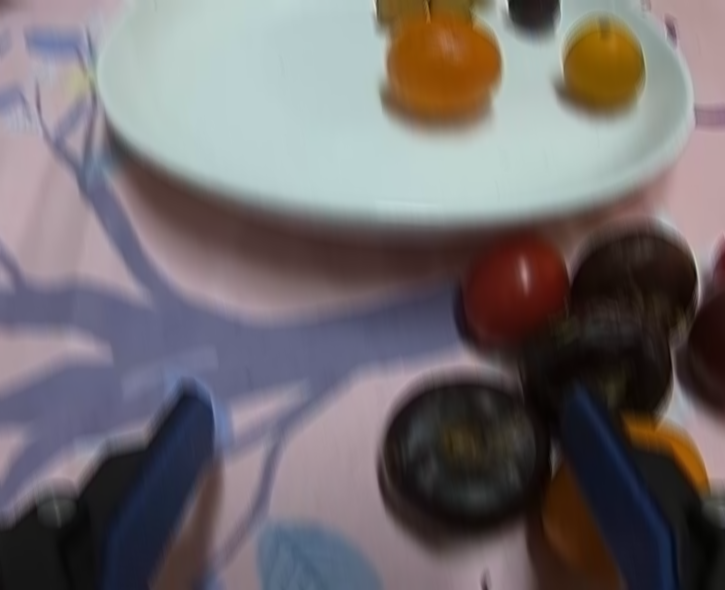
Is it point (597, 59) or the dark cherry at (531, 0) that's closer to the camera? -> Point (597, 59)
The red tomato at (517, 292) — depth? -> 14.4 cm
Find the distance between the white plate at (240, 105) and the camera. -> 21.7 cm
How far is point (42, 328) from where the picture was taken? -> 16.2 cm
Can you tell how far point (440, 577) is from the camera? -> 12.4 cm
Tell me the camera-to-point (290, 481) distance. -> 13.9 cm
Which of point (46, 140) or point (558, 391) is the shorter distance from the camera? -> Point (558, 391)
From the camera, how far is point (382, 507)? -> 13.5 cm
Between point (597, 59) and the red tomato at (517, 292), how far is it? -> 12.5 cm
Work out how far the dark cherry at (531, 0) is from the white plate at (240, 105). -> 15.5 cm
